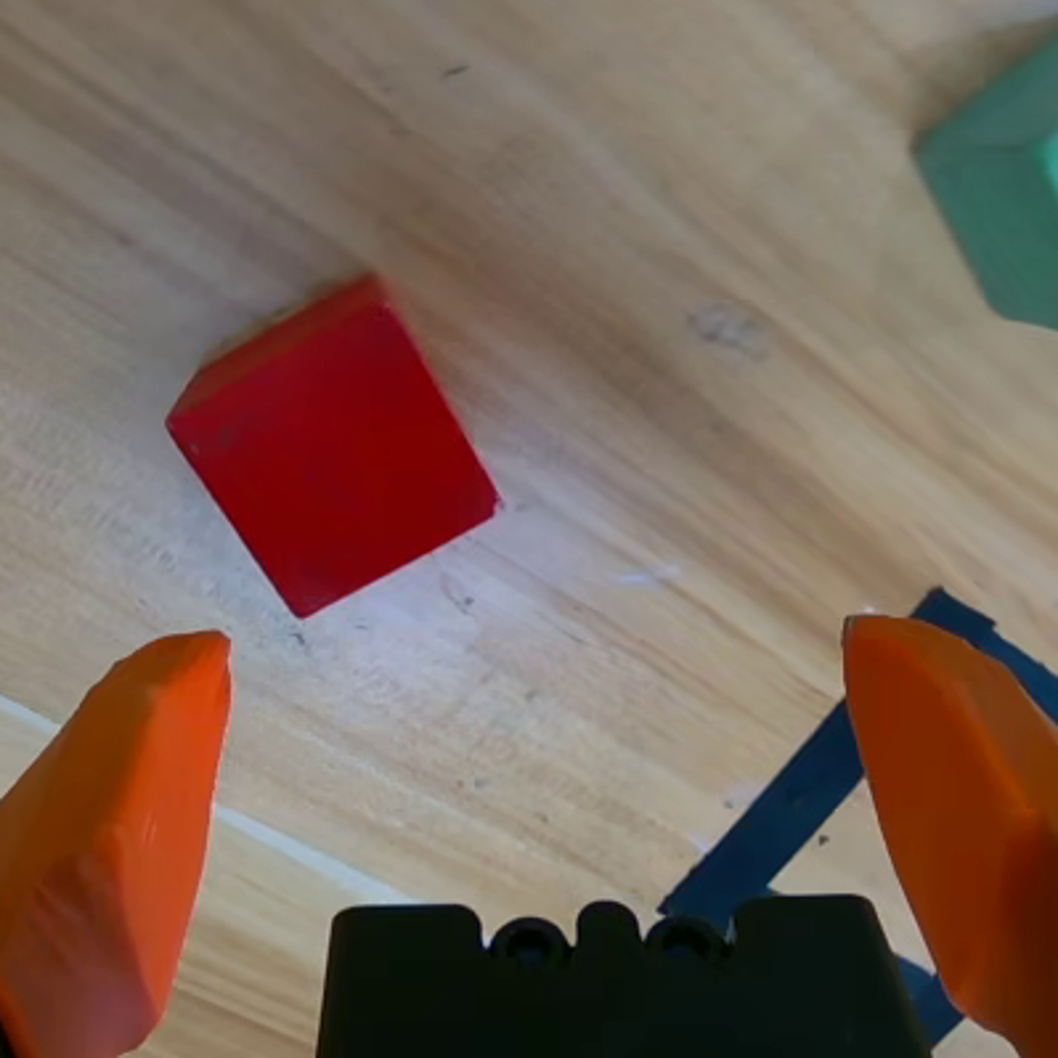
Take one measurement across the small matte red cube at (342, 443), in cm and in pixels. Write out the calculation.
Real span: about 3.9 cm
Endpoints: (222, 510), (438, 391)
Span in the image = sqrt((438 - 222)^2 + (510 - 391)^2) = 247 px
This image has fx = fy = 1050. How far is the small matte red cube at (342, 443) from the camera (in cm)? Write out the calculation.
Distance = focal length * real span / span in the image = 1050 * 3.9 / 247 = 16.6 cm
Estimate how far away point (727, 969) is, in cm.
6.7
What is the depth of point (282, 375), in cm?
16.1
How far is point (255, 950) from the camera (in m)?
0.250
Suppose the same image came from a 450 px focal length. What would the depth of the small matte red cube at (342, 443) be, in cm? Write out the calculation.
Distance = focal length * real span / span in the image = 450 * 3.9 / 247 = 7.1 cm
